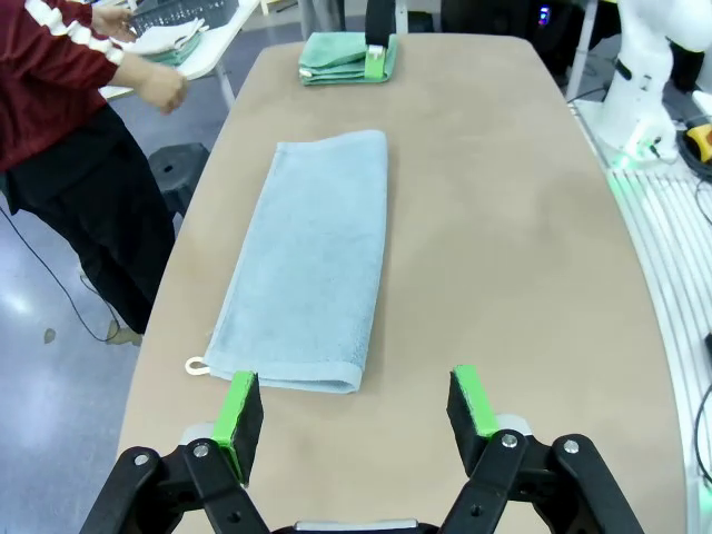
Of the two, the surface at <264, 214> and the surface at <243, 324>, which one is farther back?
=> the surface at <264, 214>
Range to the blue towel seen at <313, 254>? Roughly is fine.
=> 466mm
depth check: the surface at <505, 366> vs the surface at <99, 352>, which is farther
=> the surface at <99, 352>
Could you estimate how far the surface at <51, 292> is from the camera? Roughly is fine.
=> 1658mm
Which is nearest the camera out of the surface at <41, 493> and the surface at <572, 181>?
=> the surface at <572, 181>
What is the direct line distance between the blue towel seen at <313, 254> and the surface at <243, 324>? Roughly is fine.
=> 114mm
